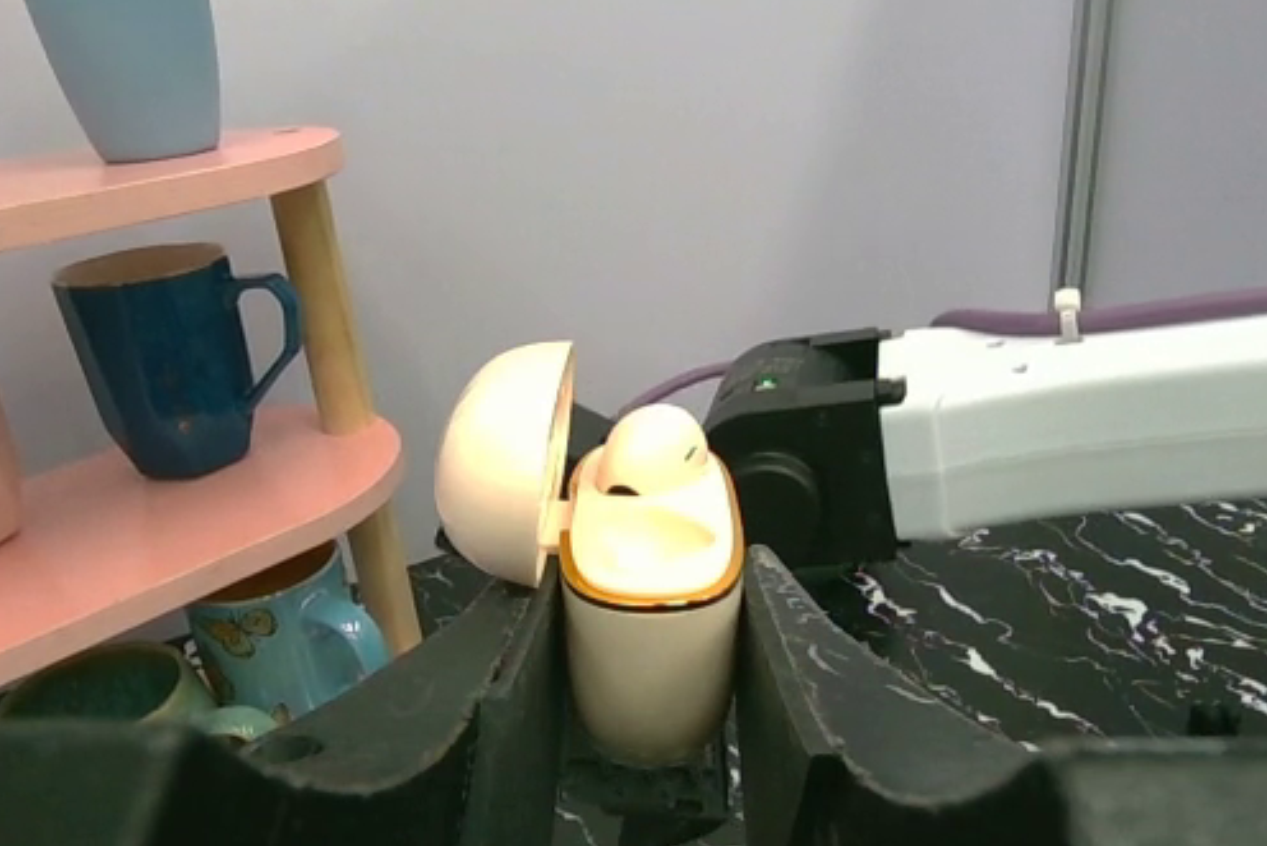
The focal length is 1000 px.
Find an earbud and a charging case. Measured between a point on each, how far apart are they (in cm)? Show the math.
Earbud: at (655, 451), depth ≈ 12.8 cm
Charging case: at (650, 566), depth ≈ 11.5 cm
Difference across the image ≈ 1.3 cm
Depth difference = 12.8 - 11.5 = 1.3 cm
Total distance = √(difference across the image² + depth difference²) = √(1.3² + 1.3²) = 1.8 cm
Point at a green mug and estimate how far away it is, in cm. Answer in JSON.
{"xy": [128, 681], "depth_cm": 51.8}
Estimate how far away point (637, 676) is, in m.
0.12
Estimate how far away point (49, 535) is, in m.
0.48
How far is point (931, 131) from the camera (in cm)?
92.1
